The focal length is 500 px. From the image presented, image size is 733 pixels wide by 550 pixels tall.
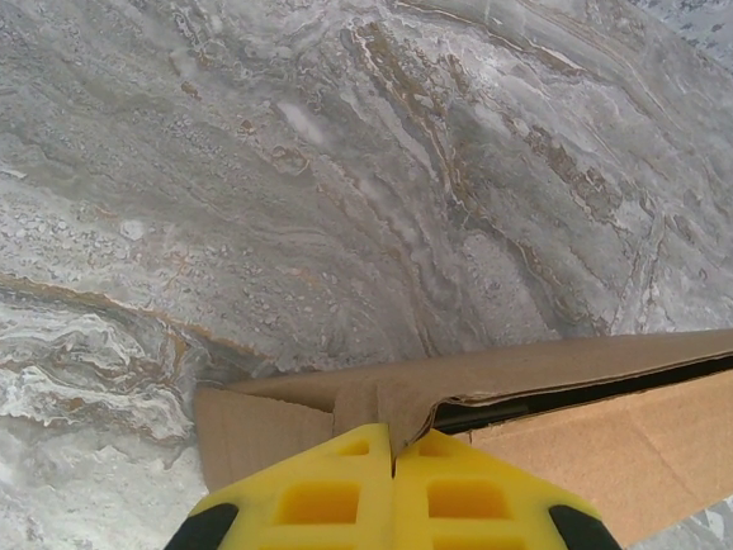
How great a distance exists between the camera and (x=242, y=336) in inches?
10.52

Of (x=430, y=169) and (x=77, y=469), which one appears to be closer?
(x=77, y=469)

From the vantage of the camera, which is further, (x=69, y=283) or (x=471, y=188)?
(x=471, y=188)

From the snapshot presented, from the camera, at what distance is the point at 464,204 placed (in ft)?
1.153

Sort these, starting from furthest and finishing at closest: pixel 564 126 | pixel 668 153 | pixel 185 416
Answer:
1. pixel 668 153
2. pixel 564 126
3. pixel 185 416

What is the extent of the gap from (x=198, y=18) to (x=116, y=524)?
261mm

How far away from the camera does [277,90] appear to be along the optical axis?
29.3cm

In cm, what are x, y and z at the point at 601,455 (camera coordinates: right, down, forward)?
(6.5, 5.0, 13.5)

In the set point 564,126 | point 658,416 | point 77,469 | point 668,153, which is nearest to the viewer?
point 658,416

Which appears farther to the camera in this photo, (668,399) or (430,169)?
(430,169)

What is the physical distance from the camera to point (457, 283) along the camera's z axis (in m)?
0.340

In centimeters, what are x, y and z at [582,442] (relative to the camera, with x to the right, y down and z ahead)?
(5.7, 4.5, 13.0)

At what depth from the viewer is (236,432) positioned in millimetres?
195

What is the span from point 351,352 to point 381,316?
0.030 metres

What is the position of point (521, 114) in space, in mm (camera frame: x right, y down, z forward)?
(124, -129, 391)

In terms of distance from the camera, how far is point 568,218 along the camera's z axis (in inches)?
15.84

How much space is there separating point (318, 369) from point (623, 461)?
176 millimetres

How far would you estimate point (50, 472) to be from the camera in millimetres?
220

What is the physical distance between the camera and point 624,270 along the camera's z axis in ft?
1.408

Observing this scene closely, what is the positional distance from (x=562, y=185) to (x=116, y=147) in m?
0.326

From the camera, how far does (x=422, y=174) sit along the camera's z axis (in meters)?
0.337

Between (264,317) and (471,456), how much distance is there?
210 mm

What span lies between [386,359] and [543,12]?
33.6 centimetres
